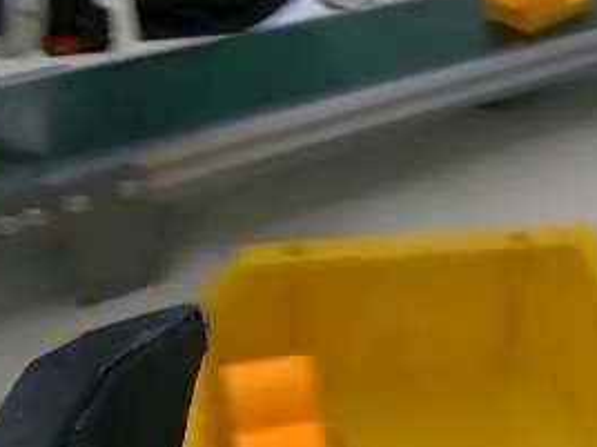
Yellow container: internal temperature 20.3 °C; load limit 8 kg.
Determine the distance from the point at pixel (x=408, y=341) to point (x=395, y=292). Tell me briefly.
27 millimetres or so.
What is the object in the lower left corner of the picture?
It appears to be a black finger of the gripper.
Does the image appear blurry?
Yes, it does.
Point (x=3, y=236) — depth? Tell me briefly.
The depth is 375 millimetres.
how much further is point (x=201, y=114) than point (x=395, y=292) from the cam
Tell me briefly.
Approximately 85 millimetres.
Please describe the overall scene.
A yellow container holding orange items sits in the foreground, with a dark gripper finger beside it. Behind it, a green band with a metal rail runs across the view, and assorted objects are partly visible along the top edge. The view is blurred.
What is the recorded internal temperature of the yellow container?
20.3 °C
